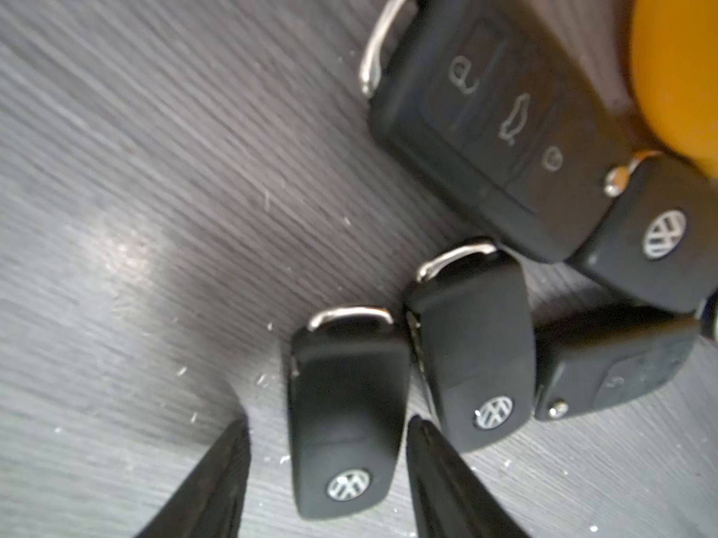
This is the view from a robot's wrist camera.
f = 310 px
Query: How much space is there between your fingertips and the black car key near (468, 314)?
A) 2.2 in
B) 1.2 in
Result: A
